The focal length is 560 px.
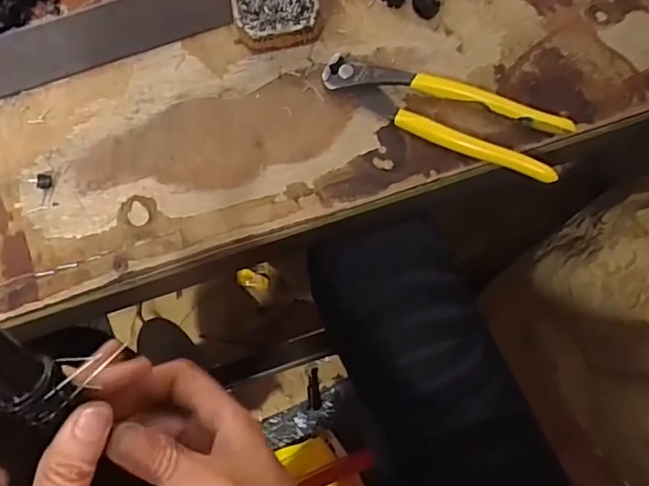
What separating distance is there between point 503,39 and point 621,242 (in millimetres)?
190

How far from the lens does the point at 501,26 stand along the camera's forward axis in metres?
0.401

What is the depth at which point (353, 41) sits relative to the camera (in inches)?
15.94

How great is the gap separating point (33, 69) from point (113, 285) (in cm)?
17.3

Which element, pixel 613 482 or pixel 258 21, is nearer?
pixel 258 21

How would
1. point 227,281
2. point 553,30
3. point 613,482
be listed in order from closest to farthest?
point 553,30, point 613,482, point 227,281

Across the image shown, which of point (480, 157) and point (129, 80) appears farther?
point (129, 80)

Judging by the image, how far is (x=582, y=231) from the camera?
53.1cm

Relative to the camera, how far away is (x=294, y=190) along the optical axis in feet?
1.218

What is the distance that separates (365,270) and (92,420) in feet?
0.816

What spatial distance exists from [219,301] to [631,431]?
29.76 inches

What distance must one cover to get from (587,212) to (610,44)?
195 millimetres

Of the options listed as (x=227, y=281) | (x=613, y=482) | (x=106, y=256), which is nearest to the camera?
(x=106, y=256)

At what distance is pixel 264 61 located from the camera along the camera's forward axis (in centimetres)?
40.5

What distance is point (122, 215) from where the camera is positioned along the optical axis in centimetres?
37.1

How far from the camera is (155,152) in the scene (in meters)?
0.387

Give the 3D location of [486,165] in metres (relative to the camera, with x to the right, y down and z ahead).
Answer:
(0.106, -0.051, 0.369)

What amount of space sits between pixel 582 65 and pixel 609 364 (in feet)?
0.872

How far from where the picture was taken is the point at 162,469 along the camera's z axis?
0.251 metres

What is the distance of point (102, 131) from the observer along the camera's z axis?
15.46 inches

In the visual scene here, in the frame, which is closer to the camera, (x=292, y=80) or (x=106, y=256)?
(x=106, y=256)

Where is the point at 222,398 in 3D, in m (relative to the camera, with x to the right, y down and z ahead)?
(-0.053, 0.081, 0.293)

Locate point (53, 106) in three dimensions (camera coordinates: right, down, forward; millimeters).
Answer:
(-193, -97, 400)
